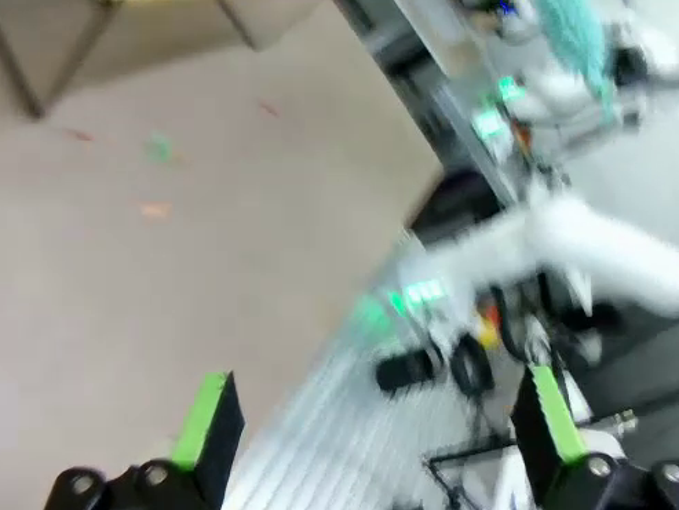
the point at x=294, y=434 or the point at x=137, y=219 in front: The point at x=137, y=219.
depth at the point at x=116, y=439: 362 millimeters.
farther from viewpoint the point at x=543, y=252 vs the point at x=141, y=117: The point at x=543, y=252.
